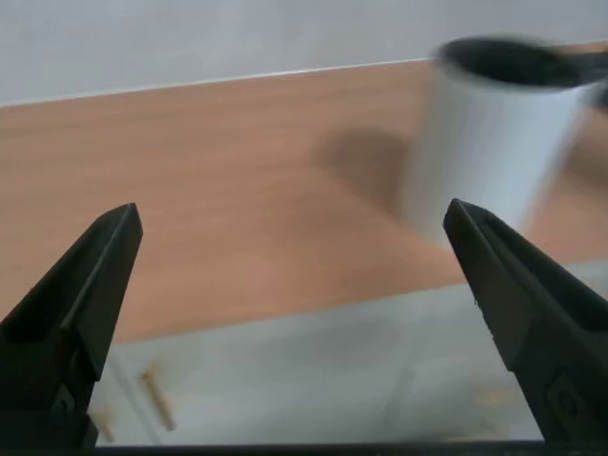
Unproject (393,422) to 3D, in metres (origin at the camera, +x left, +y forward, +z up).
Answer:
(-0.190, 0.888, -0.416)

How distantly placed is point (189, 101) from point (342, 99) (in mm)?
288

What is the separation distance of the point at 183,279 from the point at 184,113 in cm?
39.0

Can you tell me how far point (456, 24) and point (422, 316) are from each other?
69.0 centimetres

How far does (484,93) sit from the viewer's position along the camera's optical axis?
365 mm

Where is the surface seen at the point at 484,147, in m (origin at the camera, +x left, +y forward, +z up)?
(-0.165, 0.394, 0.074)

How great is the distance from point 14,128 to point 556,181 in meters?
0.877

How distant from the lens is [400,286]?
45.6 centimetres

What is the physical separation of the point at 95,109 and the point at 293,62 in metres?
0.408

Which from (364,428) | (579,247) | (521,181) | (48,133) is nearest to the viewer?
(521,181)

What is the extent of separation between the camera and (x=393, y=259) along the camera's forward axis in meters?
0.484

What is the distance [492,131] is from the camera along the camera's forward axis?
1.257ft

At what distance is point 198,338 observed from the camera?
420 millimetres

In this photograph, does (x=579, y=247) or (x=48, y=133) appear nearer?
(x=579, y=247)

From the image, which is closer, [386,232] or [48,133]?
[386,232]

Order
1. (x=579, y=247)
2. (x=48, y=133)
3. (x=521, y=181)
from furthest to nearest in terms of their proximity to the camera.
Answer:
(x=48, y=133) > (x=579, y=247) > (x=521, y=181)

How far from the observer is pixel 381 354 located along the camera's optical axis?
58.4 cm

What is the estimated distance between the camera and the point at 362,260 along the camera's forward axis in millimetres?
481

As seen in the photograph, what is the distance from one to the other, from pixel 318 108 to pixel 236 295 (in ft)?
1.423

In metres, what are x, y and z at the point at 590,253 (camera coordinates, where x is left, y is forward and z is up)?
(-0.334, 0.507, -0.031)

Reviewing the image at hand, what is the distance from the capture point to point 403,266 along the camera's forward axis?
47.6 cm

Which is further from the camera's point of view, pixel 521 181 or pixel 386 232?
pixel 386 232

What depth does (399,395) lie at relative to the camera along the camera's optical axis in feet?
2.495
